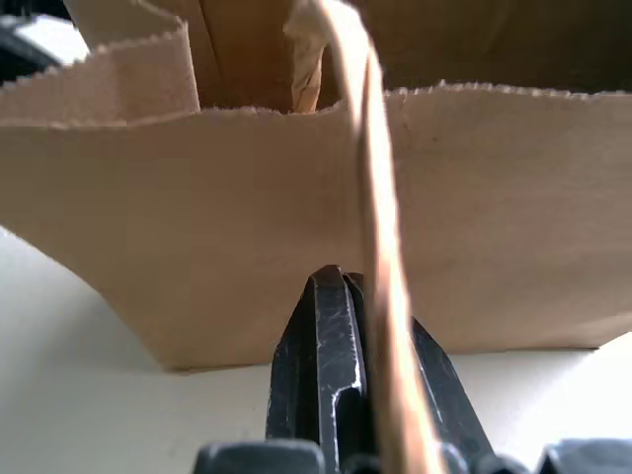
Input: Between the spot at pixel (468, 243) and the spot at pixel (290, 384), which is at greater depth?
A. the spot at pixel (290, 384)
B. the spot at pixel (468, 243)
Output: B.
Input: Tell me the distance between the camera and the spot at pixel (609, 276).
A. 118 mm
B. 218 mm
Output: A.
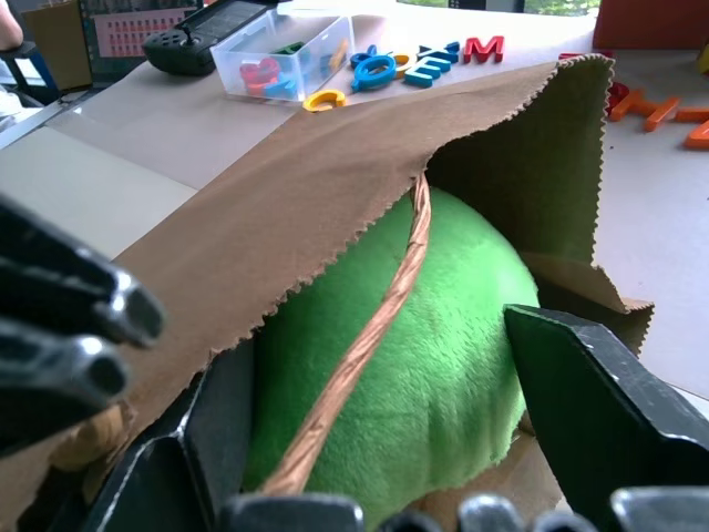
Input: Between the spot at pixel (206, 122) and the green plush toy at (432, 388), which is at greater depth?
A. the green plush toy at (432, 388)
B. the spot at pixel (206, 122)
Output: B.
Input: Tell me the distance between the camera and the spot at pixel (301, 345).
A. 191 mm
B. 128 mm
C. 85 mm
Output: C.
